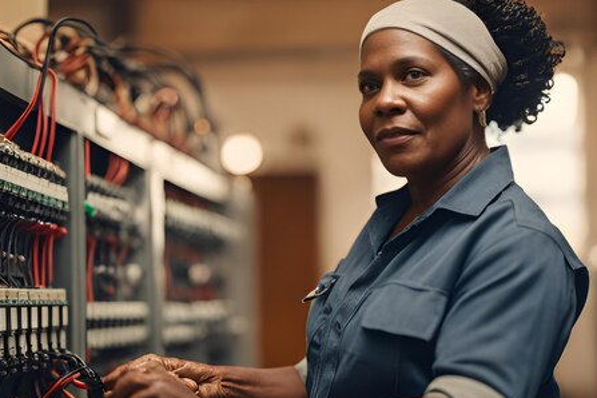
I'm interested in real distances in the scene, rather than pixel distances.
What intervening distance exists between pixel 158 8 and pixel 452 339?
6.84m

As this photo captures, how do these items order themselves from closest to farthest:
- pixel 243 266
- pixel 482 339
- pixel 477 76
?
pixel 482 339
pixel 477 76
pixel 243 266

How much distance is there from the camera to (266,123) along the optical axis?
8216mm

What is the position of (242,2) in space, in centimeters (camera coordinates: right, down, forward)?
(-47, -167, 771)

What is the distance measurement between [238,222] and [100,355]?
1.78 m

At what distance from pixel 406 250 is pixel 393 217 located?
20cm

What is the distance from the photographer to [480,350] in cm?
120

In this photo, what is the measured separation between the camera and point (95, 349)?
2453mm

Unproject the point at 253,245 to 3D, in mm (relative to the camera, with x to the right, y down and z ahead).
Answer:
(-238, 242, 4752)

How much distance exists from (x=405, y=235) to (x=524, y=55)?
408 millimetres

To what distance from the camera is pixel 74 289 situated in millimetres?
2085

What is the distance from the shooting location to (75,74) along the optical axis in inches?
100.0

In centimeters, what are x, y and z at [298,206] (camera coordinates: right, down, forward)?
(0, 7, 839)

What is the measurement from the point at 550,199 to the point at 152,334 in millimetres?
6132

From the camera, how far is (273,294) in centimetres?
843

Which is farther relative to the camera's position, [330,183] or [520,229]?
[330,183]

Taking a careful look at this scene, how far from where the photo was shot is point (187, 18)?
25.3 feet

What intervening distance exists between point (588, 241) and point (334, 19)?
117 inches

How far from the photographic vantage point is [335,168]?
8.21 metres

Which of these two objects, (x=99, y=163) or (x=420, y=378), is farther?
(x=99, y=163)

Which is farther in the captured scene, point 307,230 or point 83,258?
point 307,230

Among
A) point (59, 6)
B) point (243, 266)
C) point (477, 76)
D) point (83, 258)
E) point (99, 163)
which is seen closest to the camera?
point (477, 76)

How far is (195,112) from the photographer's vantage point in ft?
26.9
